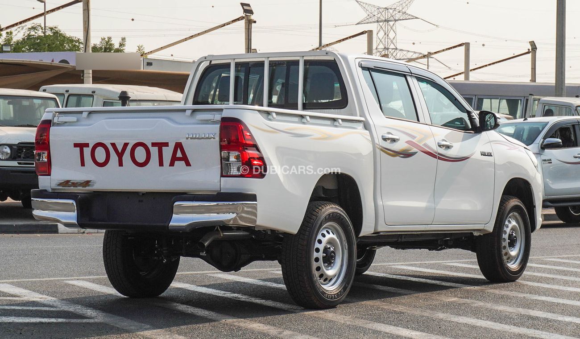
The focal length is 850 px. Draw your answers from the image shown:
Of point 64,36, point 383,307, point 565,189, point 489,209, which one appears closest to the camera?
point 383,307

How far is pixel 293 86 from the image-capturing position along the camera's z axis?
7.52 m

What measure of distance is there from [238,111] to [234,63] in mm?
2196

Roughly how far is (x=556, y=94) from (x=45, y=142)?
747 inches

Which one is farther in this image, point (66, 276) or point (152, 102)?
point (152, 102)

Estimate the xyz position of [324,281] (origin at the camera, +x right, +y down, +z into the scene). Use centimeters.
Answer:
(27, 87, 659)

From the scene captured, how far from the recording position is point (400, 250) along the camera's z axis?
11500 millimetres

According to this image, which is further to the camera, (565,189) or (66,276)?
(565,189)

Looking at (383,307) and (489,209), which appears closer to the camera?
(383,307)

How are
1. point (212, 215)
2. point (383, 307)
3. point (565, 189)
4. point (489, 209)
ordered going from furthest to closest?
point (565, 189) → point (489, 209) → point (383, 307) → point (212, 215)

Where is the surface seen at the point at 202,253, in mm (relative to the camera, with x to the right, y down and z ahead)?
(-671, 643, 6500)

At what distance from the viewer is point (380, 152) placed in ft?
23.0

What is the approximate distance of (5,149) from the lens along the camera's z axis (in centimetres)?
1430

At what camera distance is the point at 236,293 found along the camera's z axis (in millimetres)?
7535

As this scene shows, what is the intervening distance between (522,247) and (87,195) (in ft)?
15.5

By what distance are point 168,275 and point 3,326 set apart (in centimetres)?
186

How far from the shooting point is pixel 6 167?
46.8 ft

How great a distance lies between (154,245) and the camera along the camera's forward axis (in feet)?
23.9

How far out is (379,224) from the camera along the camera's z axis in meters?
7.05

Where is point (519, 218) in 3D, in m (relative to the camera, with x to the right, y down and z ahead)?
(2.41, 0.52, 8.90)

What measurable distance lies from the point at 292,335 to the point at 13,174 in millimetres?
9866

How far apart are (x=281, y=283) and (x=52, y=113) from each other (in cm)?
290

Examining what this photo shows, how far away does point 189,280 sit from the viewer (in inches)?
328
